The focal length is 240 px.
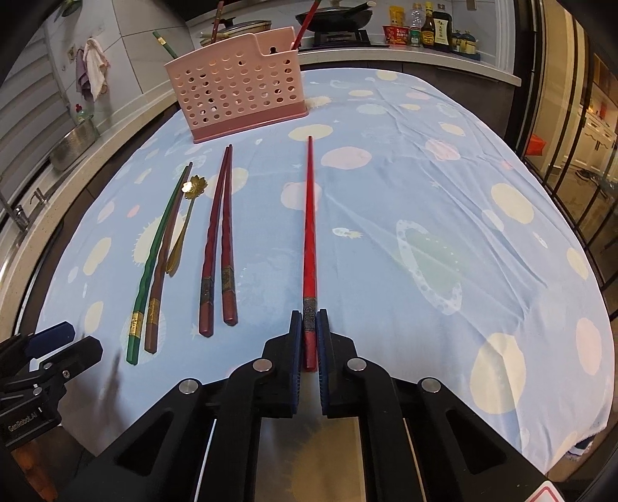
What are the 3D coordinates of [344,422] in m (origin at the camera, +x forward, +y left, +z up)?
(0.092, -0.016, -0.076)

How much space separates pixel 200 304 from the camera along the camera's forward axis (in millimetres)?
139

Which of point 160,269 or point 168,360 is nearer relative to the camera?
point 168,360

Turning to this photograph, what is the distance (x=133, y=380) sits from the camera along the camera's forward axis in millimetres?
113

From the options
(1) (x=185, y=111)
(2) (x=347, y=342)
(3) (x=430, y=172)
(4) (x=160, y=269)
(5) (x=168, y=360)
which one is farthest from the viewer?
(1) (x=185, y=111)

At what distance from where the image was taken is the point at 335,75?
425 mm

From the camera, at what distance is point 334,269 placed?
144 mm

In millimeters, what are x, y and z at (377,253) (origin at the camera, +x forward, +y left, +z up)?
(146, -42, 4)

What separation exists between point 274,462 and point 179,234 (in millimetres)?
185

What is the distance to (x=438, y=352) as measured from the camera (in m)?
0.104

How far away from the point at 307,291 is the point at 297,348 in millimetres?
47

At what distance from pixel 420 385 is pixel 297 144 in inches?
9.88

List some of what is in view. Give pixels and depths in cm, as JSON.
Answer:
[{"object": "red chopstick", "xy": [309, 216], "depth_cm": 17.0}, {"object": "brown chopstick", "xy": [164, 254], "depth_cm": 17.3}, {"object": "pink utensil basket", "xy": [240, 89], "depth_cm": 25.3}]

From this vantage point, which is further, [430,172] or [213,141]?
[213,141]

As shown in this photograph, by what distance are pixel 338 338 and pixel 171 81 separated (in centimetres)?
37.3

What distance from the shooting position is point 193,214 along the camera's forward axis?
200 millimetres

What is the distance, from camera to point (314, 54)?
534 mm

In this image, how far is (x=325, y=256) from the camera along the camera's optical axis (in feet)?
0.495
